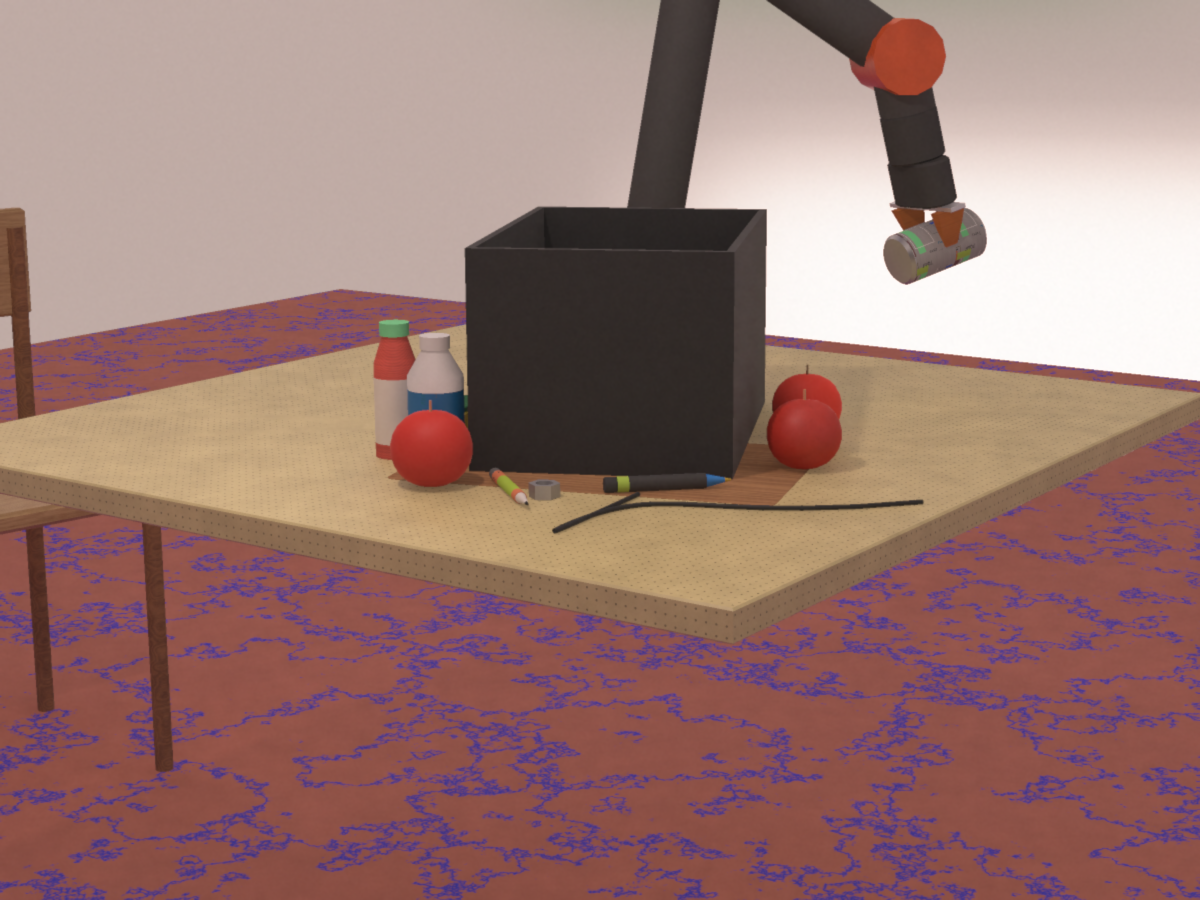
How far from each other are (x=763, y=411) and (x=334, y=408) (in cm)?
48.3

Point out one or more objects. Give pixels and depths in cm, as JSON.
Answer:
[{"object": "nut", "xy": [544, 489], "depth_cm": 194.3}, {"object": "can", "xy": [930, 251], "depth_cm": 262.1}]

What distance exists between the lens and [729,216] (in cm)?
233.9

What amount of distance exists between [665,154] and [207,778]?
1.32 meters

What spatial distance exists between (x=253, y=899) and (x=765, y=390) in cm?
101.2

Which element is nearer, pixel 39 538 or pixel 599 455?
pixel 599 455

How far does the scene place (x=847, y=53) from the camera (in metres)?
2.57

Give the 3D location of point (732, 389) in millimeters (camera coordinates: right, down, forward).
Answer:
(126, -58, 2002)

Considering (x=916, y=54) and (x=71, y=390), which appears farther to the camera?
(x=71, y=390)

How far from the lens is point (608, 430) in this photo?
2030mm

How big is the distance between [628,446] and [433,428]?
0.20 meters

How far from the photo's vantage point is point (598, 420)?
6.657 ft

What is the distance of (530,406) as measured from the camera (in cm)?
203.7

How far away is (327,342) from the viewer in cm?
715.7

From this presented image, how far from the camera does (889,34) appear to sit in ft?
8.31

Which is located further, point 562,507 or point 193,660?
point 193,660

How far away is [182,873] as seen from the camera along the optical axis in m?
2.90

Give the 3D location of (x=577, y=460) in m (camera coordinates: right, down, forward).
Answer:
(-0.022, 0.010, 2.041)
